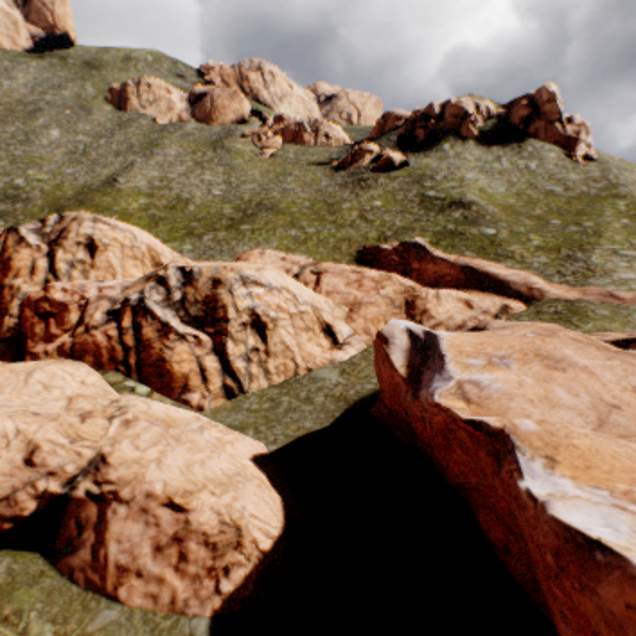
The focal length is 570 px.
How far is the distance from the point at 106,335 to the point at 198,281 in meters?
5.89

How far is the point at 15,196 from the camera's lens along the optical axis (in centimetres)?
6859

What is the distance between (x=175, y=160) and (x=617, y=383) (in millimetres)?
71648

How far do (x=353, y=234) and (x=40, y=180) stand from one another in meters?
42.4

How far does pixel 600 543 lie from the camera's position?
9.20 m

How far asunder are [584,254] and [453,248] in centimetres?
1013

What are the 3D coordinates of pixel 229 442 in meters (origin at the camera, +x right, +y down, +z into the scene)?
(-3.86, 5.47, 24.40)

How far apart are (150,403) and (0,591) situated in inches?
372

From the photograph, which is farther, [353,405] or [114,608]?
[353,405]

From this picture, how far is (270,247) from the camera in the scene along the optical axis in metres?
52.8

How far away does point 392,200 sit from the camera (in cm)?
6344

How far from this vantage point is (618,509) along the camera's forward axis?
422 inches

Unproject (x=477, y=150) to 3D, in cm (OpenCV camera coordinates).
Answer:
(1934, -2014, 7293)

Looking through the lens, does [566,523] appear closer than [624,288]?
Yes

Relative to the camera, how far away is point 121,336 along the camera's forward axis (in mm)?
31211

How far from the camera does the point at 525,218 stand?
55.5m

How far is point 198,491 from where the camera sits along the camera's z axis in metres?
19.7

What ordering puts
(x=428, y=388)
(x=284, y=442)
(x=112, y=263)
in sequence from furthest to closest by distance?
(x=112, y=263)
(x=284, y=442)
(x=428, y=388)

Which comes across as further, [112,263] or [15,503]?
[112,263]

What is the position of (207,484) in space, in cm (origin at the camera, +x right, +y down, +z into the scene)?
(-400, 605, 2022)

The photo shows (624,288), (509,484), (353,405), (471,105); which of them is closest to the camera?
(509,484)

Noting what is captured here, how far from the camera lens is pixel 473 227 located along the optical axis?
53.6m

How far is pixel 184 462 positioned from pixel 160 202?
167 feet
